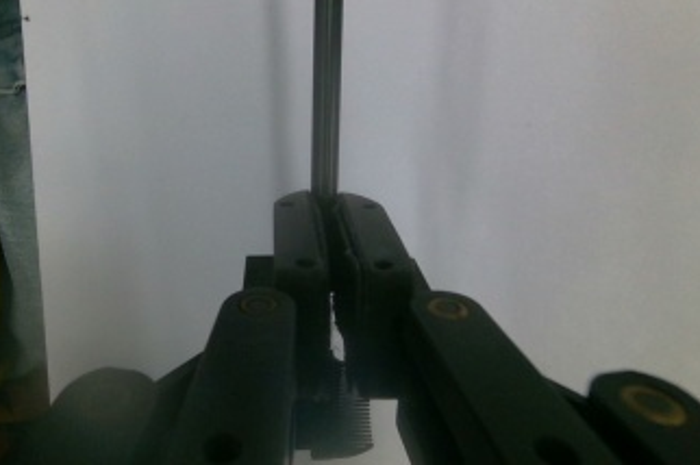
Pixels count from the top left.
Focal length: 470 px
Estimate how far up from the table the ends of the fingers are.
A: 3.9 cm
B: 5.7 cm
B
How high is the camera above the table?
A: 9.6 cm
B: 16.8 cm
B
